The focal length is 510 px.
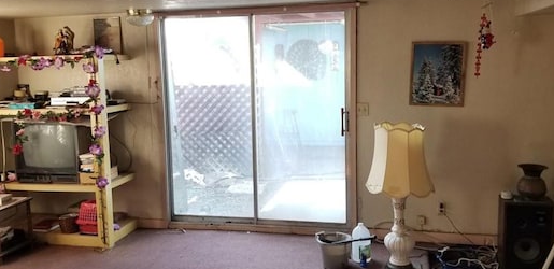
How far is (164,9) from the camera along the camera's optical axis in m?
4.25

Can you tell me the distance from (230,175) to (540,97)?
2.61 metres

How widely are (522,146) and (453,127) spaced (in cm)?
52

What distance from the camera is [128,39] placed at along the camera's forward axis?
4494 millimetres

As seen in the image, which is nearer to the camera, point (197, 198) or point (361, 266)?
point (361, 266)

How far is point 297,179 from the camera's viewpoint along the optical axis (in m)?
4.47

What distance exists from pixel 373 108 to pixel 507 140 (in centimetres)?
104

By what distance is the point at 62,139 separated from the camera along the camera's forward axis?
424 cm

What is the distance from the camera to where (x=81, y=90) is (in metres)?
4.18

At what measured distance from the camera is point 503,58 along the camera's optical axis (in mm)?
3818

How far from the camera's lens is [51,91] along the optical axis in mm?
4686

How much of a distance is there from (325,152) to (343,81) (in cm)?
63

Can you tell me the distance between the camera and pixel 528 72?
3790 mm

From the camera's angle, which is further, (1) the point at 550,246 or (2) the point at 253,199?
(2) the point at 253,199

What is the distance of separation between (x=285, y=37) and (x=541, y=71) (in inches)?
78.2

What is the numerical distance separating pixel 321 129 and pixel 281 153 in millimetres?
418

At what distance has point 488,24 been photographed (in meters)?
3.76

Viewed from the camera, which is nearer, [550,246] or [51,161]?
[550,246]

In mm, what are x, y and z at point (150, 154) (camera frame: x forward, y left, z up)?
(4631, 1158, -181)

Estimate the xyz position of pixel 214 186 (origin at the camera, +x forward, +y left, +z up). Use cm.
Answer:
(469, 58, -48)

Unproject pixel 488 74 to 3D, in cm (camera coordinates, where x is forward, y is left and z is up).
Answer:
(386, -161, 45)
